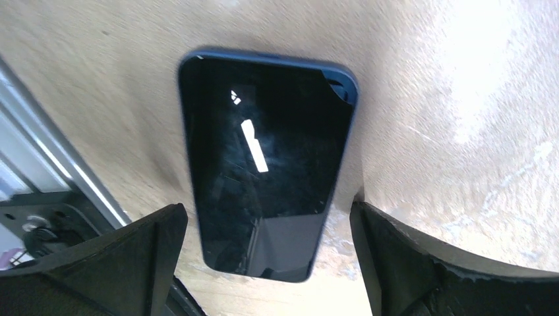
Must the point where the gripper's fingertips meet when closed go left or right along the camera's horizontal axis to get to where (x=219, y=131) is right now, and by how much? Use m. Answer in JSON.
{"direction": "left", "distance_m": 0.021}

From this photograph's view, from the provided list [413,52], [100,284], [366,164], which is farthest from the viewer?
[366,164]

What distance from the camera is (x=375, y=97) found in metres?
0.111

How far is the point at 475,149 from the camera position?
11.9cm

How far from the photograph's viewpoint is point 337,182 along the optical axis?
0.142 metres

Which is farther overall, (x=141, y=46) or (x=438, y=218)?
(x=438, y=218)

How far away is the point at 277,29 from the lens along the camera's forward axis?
3.94 inches

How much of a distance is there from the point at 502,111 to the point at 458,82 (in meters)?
0.022

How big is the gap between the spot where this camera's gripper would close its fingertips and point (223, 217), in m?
0.032

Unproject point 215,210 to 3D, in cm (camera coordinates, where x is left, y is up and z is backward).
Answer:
(3.9, -2.8, -16.1)

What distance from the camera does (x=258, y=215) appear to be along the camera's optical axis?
157 mm

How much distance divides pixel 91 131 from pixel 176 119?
51 mm

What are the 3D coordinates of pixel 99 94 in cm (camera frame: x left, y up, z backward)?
(8.5, 3.0, -12.9)

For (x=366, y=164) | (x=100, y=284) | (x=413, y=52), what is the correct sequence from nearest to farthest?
(x=100, y=284) → (x=413, y=52) → (x=366, y=164)

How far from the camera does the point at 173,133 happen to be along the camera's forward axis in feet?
0.449

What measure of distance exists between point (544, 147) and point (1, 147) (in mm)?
266

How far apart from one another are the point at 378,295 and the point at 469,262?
50mm

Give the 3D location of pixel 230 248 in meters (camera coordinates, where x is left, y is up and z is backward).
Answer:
(0.035, -0.057, -0.183)

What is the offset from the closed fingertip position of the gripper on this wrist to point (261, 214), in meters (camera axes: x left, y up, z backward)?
(0.005, -0.005, -0.008)

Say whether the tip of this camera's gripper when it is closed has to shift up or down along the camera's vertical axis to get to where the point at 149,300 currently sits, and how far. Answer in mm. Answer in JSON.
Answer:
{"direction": "down", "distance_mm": 28}

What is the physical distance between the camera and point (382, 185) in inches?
5.47

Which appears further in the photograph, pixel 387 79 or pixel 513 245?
pixel 513 245

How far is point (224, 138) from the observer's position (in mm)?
129

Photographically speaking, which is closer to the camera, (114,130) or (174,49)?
(174,49)

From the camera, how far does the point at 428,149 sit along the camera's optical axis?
0.123m

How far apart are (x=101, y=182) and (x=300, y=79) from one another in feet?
0.452

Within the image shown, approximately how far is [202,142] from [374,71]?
0.081 meters
